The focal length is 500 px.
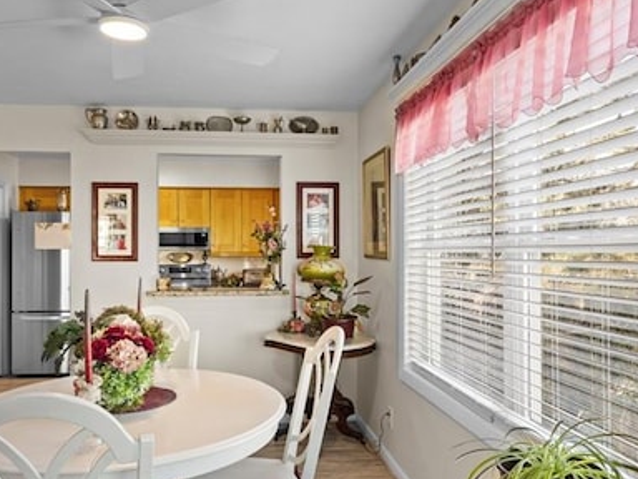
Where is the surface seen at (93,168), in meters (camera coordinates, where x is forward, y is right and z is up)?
(3.69, -1.71, 0.53)

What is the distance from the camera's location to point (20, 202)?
534 centimetres

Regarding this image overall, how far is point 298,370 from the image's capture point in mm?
3828

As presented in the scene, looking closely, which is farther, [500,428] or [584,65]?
[500,428]

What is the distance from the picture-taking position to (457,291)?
7.49 feet

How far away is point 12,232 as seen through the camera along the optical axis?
16.0ft

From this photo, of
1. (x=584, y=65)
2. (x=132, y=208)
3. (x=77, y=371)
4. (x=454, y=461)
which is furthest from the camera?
(x=132, y=208)

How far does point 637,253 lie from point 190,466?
1.25m

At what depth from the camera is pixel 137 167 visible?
3738mm

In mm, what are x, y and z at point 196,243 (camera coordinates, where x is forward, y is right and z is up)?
(5485, -1380, -57)

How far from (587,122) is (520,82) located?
0.90 feet

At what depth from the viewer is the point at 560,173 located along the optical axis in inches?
61.3

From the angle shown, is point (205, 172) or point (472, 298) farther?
point (205, 172)

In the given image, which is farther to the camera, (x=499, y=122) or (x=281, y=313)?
(x=281, y=313)

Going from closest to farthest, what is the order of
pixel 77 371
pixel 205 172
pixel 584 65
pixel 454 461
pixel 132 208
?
pixel 584 65
pixel 77 371
pixel 454 461
pixel 132 208
pixel 205 172

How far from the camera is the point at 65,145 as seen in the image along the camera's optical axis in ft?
12.0

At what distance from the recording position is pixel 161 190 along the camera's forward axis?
218 inches

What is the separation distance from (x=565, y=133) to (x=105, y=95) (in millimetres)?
3024

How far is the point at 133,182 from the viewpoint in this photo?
3.73m

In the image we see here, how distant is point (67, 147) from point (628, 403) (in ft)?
12.3

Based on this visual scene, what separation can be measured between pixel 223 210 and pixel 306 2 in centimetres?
363

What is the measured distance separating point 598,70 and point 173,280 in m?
4.67

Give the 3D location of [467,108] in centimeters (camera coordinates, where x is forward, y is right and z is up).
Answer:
(199, 56, 49)
